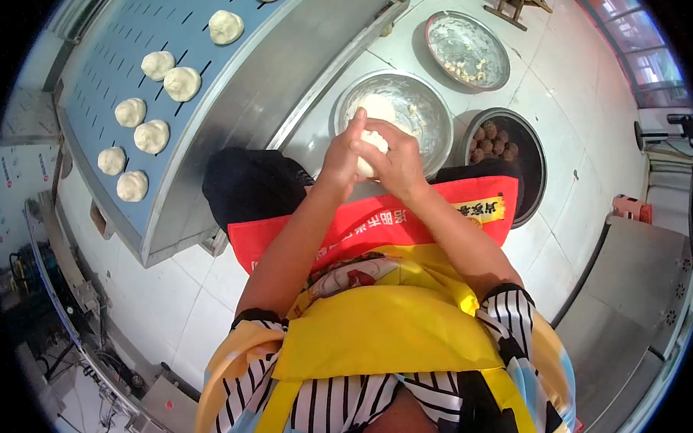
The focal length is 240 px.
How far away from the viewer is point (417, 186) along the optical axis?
0.292m

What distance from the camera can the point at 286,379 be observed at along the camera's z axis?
0.174 metres

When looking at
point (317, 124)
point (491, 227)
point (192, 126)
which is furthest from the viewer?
point (317, 124)

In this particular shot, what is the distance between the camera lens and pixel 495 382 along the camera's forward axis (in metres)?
0.144

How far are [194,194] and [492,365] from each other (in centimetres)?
56.8

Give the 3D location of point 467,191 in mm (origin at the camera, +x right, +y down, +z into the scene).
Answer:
(246, -52, 432)

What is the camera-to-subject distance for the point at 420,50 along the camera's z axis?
730 mm

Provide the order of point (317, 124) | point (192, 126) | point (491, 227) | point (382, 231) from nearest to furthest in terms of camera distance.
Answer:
point (192, 126)
point (491, 227)
point (382, 231)
point (317, 124)

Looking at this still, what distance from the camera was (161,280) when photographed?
91.8 cm

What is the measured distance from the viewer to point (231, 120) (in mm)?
389

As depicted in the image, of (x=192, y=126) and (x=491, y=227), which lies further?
(x=491, y=227)

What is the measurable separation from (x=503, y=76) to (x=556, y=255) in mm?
936

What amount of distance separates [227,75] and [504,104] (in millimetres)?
1065

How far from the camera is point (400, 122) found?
775 mm

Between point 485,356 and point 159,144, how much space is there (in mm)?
583

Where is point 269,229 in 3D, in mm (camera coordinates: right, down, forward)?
(-137, 23, 402)

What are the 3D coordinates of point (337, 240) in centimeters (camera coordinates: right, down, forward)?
(-1.7, 4.9, 47.0)

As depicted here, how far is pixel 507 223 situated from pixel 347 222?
1.115 ft

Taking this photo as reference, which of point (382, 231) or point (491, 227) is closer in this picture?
point (491, 227)

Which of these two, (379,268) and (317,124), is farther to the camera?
(317,124)

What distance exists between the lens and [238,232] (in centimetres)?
38.8

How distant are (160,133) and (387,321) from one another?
0.478m

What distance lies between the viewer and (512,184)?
38.0 cm
